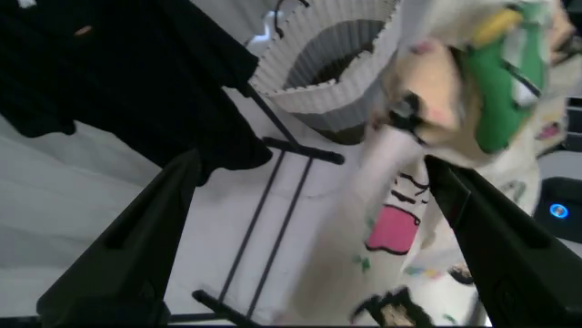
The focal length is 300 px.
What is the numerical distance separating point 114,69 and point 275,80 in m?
0.602

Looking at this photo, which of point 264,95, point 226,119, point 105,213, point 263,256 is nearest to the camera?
point 226,119

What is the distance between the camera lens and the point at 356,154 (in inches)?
47.53

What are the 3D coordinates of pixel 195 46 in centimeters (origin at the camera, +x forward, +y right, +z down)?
(52.5, -16.7, -21.3)

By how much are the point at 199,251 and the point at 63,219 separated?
57.9cm

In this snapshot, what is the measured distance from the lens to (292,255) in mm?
1140

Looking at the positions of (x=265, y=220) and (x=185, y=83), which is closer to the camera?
(x=185, y=83)

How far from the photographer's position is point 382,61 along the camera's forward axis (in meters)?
0.902

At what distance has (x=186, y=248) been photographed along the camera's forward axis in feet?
4.401

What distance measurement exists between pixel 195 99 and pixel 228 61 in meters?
0.137

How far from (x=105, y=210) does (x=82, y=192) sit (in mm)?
136

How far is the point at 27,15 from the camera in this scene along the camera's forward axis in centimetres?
44.3

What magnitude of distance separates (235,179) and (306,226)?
0.430m

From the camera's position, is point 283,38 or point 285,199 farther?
point 285,199

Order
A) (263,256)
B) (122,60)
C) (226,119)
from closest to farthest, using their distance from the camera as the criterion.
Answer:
(122,60) → (226,119) → (263,256)

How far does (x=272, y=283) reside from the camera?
1.124 m

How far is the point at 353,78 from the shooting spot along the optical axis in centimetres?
85.6

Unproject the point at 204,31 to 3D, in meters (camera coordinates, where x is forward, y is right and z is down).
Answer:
(0.510, -0.148, -0.232)

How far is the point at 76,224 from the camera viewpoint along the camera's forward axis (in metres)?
1.270

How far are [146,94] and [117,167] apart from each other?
860mm

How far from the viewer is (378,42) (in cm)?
82.2

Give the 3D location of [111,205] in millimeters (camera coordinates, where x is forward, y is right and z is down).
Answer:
(1374, -835, 190)

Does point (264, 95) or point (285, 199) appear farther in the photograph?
point (285, 199)
